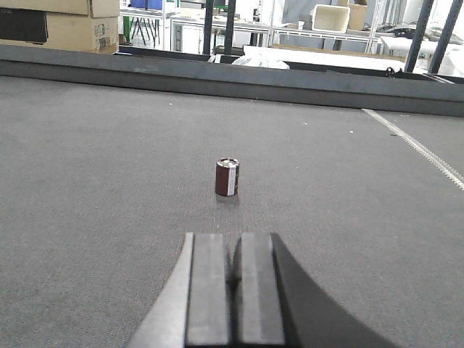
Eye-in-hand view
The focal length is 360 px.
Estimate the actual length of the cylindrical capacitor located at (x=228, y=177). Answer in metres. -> About 0.048 m.
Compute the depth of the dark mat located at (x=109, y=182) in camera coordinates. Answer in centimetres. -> About 46.9 cm.
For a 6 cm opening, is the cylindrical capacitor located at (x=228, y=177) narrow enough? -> Yes.
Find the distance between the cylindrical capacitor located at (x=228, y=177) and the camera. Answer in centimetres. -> About 44.6 cm.
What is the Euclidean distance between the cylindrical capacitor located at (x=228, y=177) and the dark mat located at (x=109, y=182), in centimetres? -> About 15.7 cm.
